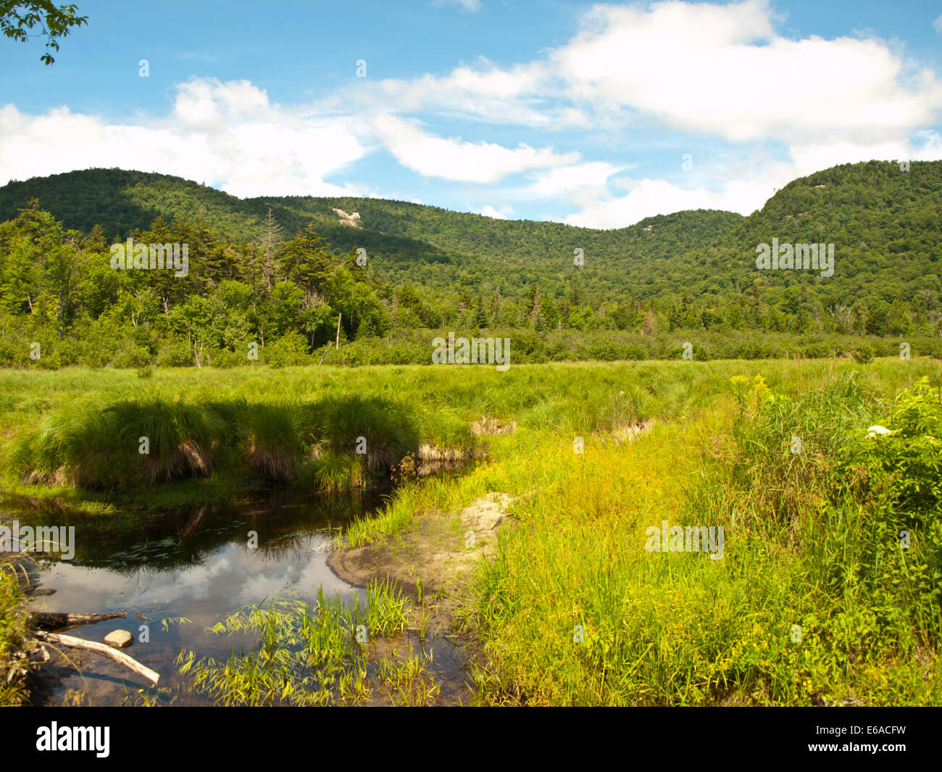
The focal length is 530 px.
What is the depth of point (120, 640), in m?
6.117
